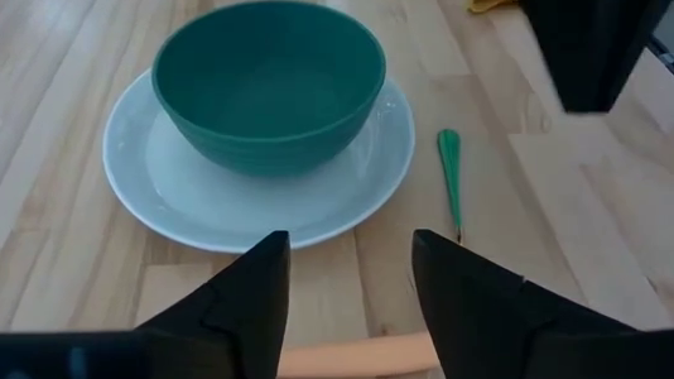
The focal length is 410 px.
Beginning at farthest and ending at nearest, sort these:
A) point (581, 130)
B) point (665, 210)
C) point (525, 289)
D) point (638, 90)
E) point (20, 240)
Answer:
1. point (638, 90)
2. point (581, 130)
3. point (665, 210)
4. point (20, 240)
5. point (525, 289)

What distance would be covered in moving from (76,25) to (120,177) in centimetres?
25.5

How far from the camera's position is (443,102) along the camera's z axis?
369mm

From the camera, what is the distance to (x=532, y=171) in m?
0.323

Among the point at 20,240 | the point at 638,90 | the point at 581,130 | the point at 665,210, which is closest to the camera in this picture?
the point at 20,240

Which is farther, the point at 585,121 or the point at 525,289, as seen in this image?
the point at 585,121

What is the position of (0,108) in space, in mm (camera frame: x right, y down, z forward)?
(-285, -69, 329)

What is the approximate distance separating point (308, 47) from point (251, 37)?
0.046 metres

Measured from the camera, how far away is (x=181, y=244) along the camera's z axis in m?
0.261

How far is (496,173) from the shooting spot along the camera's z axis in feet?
1.050

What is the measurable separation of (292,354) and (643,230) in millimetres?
258

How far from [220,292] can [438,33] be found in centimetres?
43.7

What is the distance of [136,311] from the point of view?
232mm

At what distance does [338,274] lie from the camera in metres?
0.258

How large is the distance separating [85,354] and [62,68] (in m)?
0.427

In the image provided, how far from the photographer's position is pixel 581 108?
0.196 meters

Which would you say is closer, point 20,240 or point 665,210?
point 20,240

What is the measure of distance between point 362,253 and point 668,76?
1.247 feet

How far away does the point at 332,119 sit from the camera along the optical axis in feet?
0.991

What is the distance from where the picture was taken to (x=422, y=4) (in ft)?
1.579

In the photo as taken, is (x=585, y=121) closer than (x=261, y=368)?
No

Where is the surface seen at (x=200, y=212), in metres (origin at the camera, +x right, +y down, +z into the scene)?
(-0.092, 0.016, 0.271)

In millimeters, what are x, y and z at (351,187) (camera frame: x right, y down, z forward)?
(10, -1, 292)
